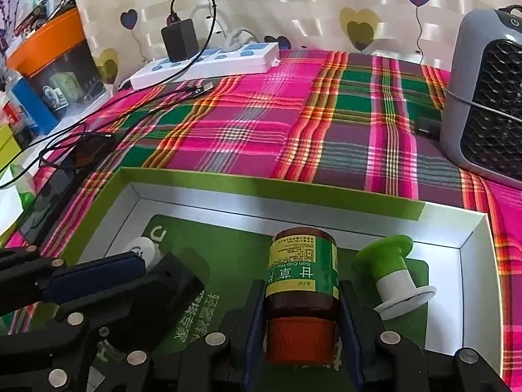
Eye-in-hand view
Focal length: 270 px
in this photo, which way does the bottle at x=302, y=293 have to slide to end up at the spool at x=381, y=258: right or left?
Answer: right
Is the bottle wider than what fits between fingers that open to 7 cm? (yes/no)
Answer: no
